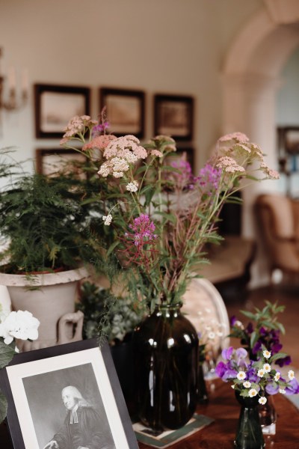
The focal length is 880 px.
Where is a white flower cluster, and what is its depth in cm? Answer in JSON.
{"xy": [121, 156], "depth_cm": 174.1}
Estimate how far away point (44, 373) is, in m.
1.72
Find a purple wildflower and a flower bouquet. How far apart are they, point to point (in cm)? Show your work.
Purple wildflower: pixel (143, 230), depth ≈ 174.4 cm
Flower bouquet: pixel (161, 243), depth ≈ 190.1 cm
Offset in the image plane ≈ 4.9 cm
Depth offset = 190.1 − 174.4 = 15.7 cm
Distance = √(offset in the image plane² + depth offset²) = √(4.9² + 15.7²) = 16.4 cm
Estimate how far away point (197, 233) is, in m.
1.91
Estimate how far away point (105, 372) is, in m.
1.78
